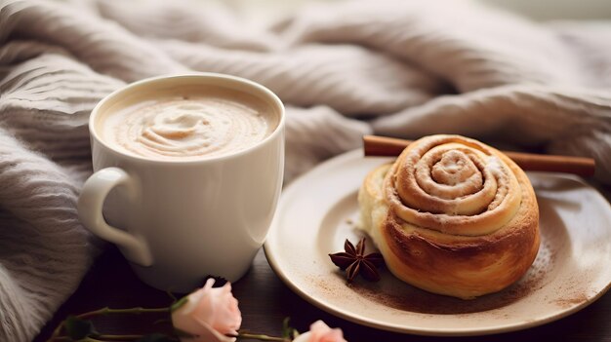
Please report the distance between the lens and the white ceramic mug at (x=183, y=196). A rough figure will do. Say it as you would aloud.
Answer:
four hundred eighty-three millimetres
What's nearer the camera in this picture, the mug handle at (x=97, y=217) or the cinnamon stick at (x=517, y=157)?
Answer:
the mug handle
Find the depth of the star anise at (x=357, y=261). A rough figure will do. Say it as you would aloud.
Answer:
five hundred twenty-nine millimetres
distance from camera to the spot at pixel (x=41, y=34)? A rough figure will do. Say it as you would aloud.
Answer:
five hundred ninety-one millimetres
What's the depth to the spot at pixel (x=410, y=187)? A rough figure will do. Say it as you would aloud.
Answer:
five hundred twenty-four millimetres
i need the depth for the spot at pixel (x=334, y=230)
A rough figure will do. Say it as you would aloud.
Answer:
five hundred seventy-three millimetres
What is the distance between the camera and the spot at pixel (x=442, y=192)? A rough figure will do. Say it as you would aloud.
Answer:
five hundred nineteen millimetres
